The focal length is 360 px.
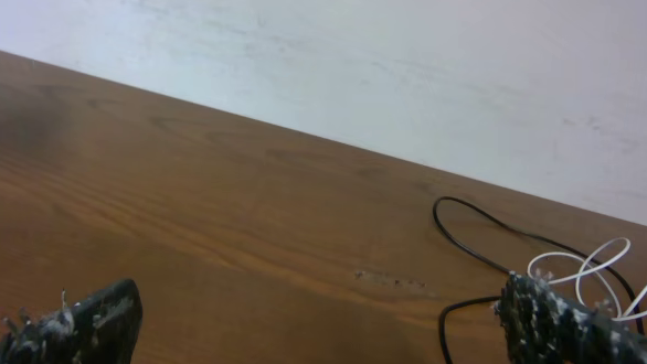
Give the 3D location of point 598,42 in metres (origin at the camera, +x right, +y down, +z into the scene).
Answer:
(0.374, -0.190, 0.495)

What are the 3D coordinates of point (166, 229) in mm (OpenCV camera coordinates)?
(-156, 48, 350)

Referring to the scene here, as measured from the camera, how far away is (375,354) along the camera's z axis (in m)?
0.282

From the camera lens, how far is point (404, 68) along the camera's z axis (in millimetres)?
552

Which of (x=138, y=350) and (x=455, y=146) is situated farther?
(x=455, y=146)

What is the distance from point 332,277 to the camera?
34.4 cm

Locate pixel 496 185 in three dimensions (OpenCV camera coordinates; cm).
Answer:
(28.9, 0.7, 60.6)

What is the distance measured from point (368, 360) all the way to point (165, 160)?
34.4cm

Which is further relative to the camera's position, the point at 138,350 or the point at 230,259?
the point at 230,259

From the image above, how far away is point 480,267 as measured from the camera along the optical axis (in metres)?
0.407

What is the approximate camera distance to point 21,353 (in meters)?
0.059

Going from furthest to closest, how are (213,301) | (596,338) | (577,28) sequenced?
1. (577,28)
2. (213,301)
3. (596,338)

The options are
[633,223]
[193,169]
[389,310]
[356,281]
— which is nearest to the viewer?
[389,310]

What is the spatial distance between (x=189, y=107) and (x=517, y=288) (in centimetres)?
61.5

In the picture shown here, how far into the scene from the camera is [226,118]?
0.607 meters

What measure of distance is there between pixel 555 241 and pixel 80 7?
827mm

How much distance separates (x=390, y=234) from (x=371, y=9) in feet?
1.077

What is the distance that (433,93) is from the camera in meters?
0.561

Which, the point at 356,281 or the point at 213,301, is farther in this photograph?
the point at 356,281

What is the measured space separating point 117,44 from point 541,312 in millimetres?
722

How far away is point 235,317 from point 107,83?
551 millimetres

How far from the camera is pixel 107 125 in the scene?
0.503 metres

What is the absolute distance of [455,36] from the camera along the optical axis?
52.1cm
